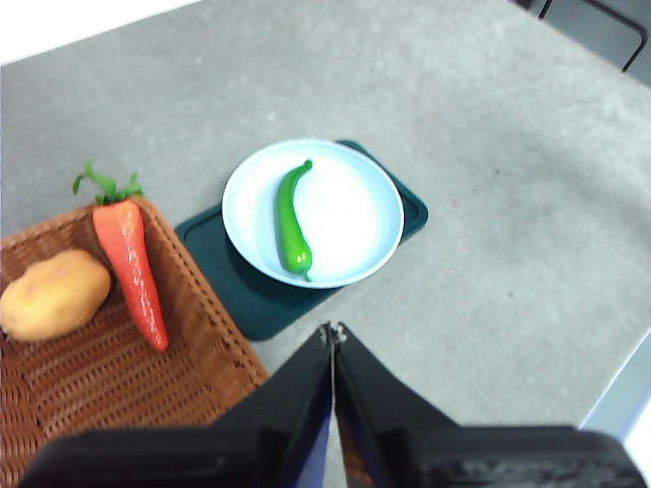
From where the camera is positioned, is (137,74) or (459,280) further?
(137,74)

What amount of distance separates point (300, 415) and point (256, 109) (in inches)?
23.71

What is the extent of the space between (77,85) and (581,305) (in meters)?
0.682

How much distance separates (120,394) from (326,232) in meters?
0.261

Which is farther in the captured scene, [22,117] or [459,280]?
[22,117]

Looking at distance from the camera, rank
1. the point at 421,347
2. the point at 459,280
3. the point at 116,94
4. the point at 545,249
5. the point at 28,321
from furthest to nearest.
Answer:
the point at 116,94, the point at 545,249, the point at 459,280, the point at 421,347, the point at 28,321

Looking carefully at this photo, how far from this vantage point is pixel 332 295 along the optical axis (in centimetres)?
49.0

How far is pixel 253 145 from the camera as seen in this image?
1.960 feet

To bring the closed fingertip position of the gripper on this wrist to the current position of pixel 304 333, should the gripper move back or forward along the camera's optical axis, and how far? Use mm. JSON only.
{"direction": "forward", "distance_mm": 329}

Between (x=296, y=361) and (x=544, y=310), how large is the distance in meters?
0.476

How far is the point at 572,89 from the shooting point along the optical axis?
749 millimetres

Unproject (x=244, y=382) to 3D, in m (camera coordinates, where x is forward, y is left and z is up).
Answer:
(0.370, 0.071, -0.110)

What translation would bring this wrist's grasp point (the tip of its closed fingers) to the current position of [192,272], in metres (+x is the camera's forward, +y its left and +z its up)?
(0.281, 0.126, 0.002)

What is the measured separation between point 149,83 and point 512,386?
586mm

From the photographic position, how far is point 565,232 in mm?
580

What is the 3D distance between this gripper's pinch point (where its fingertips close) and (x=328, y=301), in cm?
35.3

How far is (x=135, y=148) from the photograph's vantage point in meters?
0.567

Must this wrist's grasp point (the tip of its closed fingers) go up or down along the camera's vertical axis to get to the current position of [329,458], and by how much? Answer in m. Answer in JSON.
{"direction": "down", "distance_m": 0.157}

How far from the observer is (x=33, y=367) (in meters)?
0.397

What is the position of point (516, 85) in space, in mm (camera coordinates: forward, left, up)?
(735, -290, 252)

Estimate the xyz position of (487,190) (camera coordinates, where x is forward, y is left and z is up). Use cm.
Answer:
(60.3, -20.1, 7.1)

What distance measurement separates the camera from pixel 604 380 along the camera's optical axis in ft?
1.557

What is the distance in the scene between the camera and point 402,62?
2.406ft

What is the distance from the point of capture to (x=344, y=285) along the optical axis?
49.3cm

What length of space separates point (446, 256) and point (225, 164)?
29.1 centimetres

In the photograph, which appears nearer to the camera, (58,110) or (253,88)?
(58,110)

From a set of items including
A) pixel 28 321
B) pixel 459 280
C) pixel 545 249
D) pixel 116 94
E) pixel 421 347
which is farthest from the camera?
pixel 116 94
